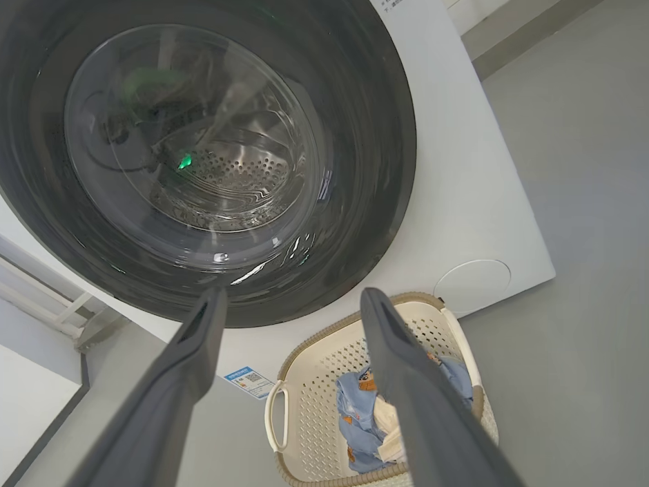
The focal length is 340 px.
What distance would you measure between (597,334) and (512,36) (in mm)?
869

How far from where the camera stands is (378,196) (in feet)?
1.16

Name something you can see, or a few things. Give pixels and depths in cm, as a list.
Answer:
- basket [317,381]: 56.2 cm
- door [380,132]: 31.6 cm

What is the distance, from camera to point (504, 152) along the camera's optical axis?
382mm

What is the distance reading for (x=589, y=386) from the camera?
421mm

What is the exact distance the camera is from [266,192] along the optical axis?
44.2 cm

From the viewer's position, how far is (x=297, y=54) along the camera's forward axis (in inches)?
11.62

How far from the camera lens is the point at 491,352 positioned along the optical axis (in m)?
0.51

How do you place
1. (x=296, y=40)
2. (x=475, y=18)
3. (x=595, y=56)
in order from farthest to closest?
(x=475, y=18) > (x=595, y=56) > (x=296, y=40)

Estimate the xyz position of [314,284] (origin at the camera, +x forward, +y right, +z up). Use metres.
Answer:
(0.427, -0.013, -0.051)

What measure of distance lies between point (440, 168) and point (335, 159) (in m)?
0.12

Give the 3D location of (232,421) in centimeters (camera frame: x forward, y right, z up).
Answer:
(70.4, -19.5, -37.8)

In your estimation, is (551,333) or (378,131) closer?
(378,131)

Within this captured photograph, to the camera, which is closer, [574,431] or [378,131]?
[378,131]

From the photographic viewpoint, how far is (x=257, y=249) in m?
0.45

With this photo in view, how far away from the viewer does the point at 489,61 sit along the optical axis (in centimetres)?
100.0

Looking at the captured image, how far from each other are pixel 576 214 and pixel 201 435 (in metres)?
0.83

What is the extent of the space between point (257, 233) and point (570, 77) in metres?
0.82
